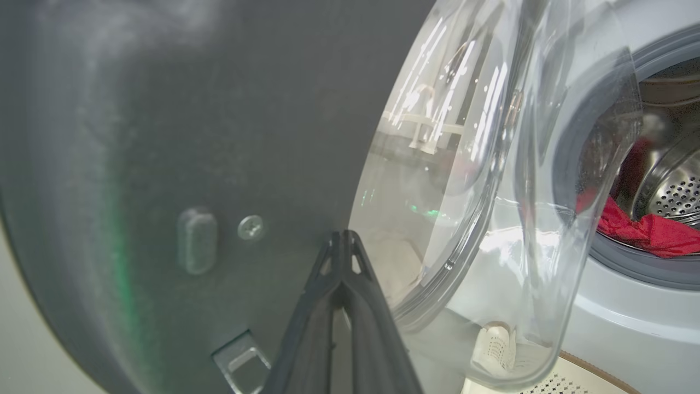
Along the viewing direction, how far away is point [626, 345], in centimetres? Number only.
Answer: 37.5
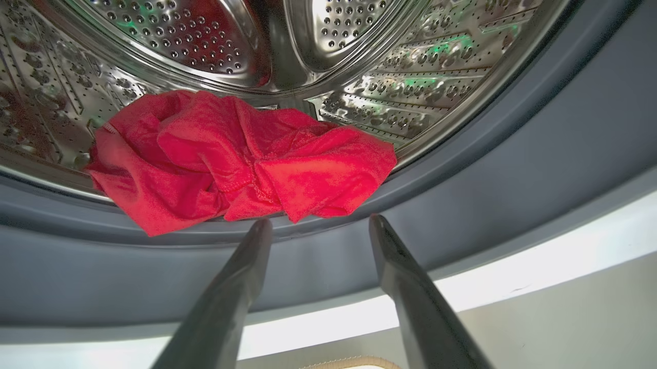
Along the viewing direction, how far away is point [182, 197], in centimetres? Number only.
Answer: 15.9
